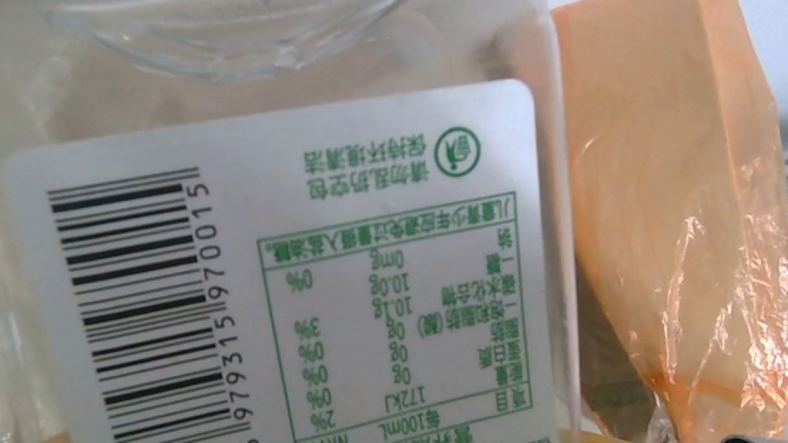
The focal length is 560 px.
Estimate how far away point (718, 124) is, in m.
0.20
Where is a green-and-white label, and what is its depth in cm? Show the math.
Pixel: (291, 301)
Edge pixels: (54, 373), (547, 335)
Size in pixels = √((547 - 54)² + (373 - 335)²) = 494 px
Physical size ≈ 5.3 cm
Depth = focal length × physical size / size in pixels = 560 × 5.3 / 494 = 6.0 cm
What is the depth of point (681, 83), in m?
0.21
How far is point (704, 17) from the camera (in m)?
0.22
